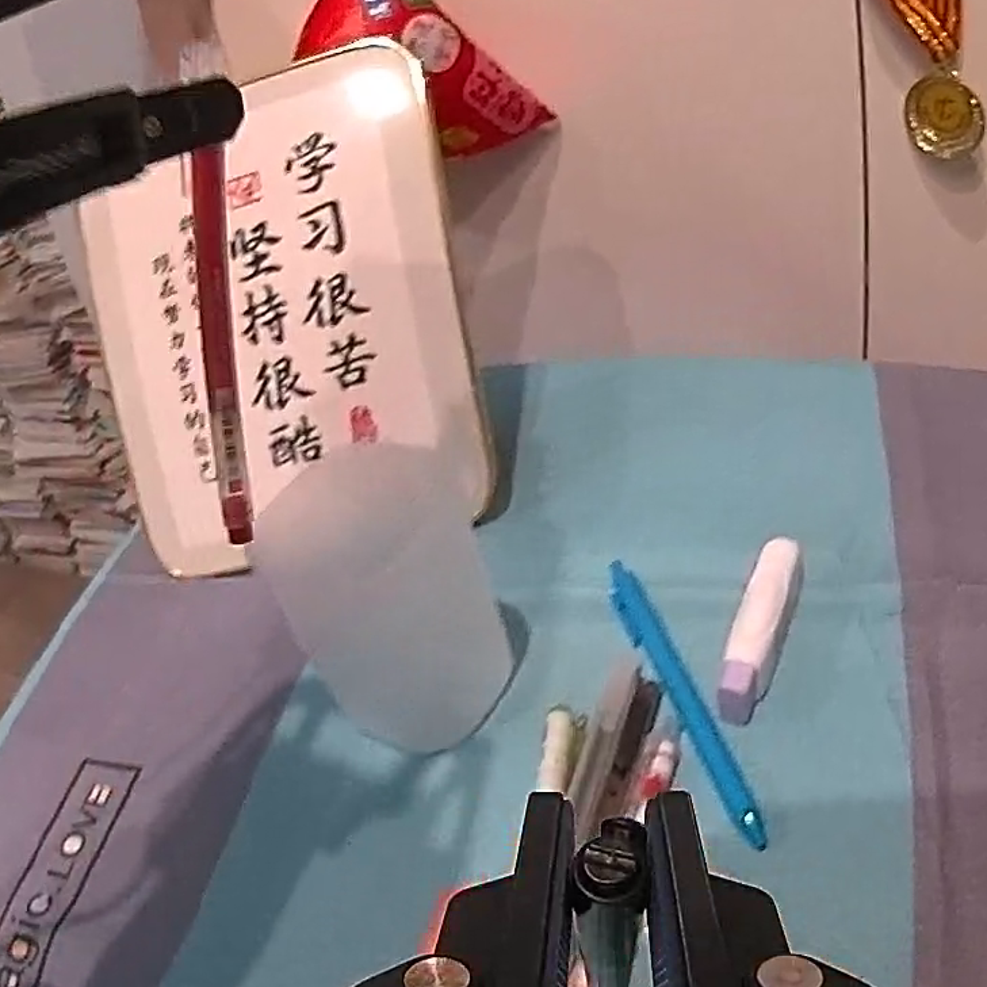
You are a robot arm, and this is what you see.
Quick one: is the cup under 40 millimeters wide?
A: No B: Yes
A: No
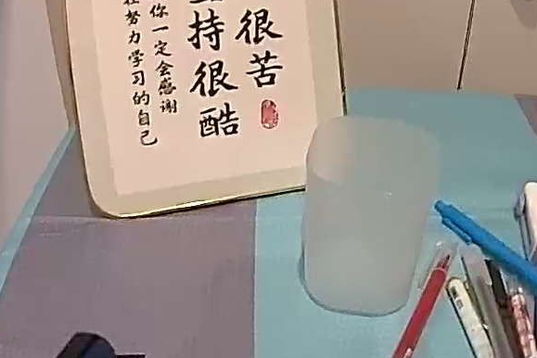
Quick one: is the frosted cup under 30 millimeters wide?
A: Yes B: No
B: No
